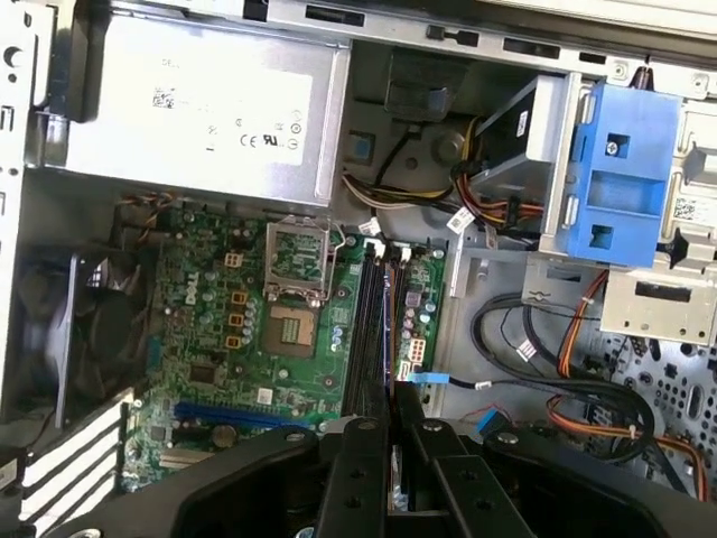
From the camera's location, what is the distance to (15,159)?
197 mm

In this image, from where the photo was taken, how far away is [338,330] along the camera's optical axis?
360 millimetres

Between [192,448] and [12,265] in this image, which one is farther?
[192,448]

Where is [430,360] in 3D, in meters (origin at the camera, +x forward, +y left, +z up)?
(0.377, -0.061, -0.073)

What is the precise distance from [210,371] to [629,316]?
11.92 inches

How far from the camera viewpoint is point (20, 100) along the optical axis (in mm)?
195

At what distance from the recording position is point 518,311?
382 millimetres

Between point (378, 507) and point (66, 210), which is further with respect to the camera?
point (66, 210)

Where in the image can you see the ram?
[388, 346]

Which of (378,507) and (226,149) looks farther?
(226,149)

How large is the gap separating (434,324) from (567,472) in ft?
0.90

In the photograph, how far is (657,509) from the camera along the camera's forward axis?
7.9cm

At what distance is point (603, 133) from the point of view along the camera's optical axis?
0.674ft

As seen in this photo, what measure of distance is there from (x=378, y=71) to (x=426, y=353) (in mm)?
221

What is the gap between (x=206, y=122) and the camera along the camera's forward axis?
212mm

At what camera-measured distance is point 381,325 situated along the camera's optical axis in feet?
1.19

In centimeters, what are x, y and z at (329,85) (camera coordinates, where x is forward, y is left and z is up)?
(21.3, 1.4, 9.1)

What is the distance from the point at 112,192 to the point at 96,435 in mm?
186
